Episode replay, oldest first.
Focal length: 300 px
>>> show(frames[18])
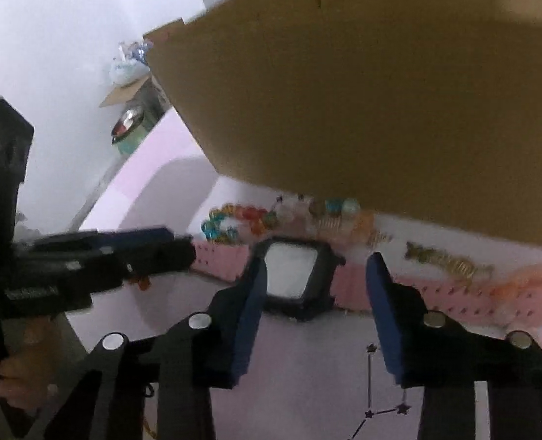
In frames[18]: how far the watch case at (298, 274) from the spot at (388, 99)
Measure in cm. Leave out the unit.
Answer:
8.2
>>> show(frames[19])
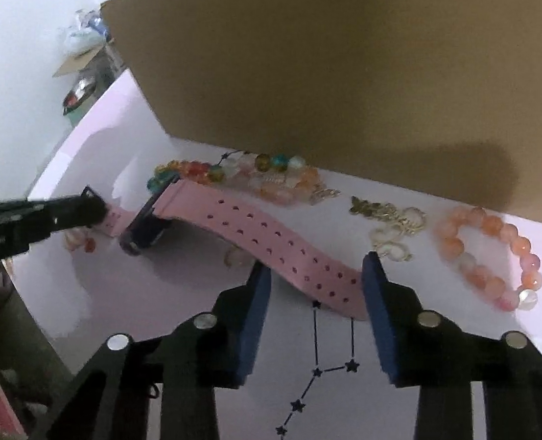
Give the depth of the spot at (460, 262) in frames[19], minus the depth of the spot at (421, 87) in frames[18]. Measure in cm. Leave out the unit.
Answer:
4.4
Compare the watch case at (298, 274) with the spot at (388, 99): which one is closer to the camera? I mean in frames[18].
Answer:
spot at (388, 99)
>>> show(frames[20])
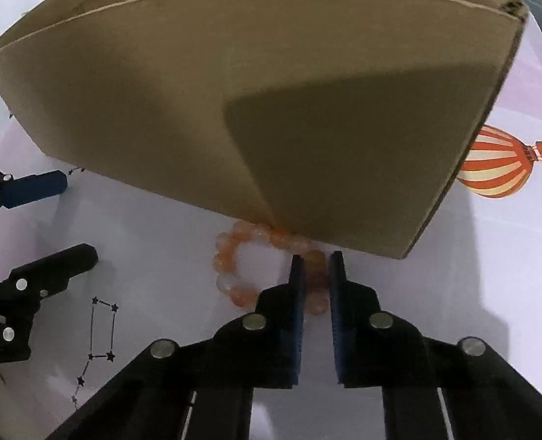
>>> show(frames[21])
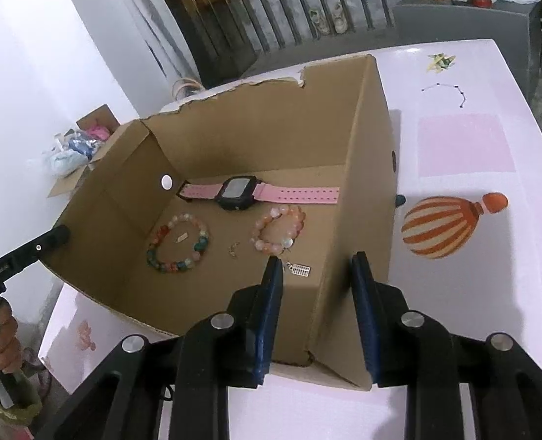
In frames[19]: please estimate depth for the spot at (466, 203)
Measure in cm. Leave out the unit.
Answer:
12.8
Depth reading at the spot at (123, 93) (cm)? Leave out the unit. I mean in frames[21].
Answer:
115.3
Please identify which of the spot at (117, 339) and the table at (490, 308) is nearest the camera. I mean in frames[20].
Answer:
table at (490, 308)
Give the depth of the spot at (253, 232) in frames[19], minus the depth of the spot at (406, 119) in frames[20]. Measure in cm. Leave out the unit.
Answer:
5.6
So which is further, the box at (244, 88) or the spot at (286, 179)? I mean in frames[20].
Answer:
spot at (286, 179)
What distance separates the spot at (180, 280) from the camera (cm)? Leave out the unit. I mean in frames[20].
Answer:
13.9
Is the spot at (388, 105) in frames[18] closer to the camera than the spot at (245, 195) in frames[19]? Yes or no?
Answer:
Yes.
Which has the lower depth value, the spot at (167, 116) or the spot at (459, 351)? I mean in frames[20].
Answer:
spot at (459, 351)
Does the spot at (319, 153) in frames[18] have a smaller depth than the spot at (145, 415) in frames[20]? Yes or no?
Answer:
No.
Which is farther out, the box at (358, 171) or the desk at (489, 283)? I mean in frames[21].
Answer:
desk
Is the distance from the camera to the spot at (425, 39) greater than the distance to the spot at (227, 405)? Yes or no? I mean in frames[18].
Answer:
No.
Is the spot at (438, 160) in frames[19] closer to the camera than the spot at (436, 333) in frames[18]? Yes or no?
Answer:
No.
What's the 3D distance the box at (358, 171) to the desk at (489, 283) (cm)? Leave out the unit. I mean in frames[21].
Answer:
13.0
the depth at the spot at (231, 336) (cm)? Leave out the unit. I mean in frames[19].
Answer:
7.8
